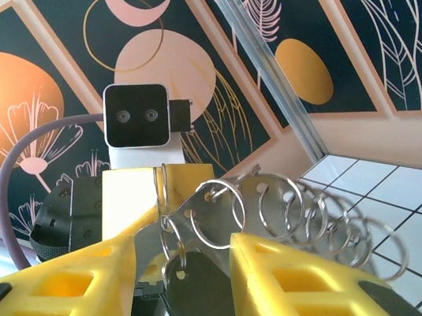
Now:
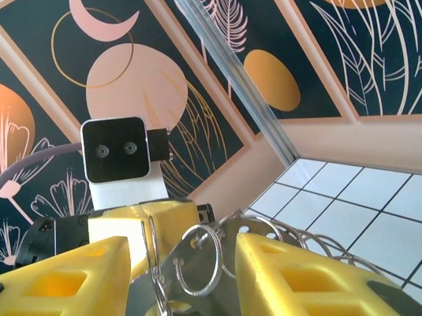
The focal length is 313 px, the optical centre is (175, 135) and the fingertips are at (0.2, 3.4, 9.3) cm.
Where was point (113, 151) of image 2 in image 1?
[133, 117]
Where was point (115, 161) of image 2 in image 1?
[135, 127]
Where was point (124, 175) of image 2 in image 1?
[143, 142]
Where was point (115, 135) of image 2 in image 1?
[137, 101]
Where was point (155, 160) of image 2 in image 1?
[176, 131]
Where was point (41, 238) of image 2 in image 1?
[60, 203]
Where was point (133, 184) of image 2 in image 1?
[152, 153]
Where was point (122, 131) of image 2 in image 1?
[144, 97]
